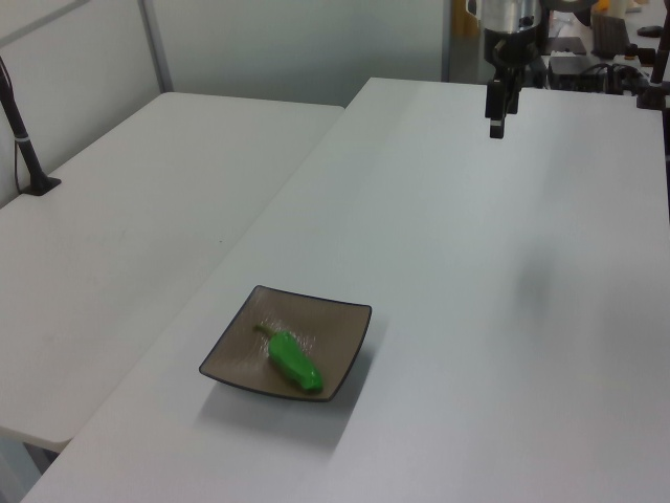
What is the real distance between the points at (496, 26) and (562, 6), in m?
0.132
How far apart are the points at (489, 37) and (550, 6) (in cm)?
13.9
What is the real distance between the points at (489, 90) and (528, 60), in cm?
7.5
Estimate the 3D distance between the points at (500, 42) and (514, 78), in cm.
6.7
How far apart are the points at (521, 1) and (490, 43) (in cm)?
8.0
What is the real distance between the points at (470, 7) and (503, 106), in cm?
17.0
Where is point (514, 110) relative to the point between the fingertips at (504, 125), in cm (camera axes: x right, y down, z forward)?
2.4, -3.0, 2.3
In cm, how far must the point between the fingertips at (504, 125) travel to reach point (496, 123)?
5.8
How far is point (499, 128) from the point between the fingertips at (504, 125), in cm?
6.1
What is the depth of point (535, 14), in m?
0.931
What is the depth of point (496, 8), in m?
0.927
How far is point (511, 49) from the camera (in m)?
0.959
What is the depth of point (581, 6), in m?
0.818
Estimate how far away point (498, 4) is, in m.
0.922
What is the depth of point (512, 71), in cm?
99.9
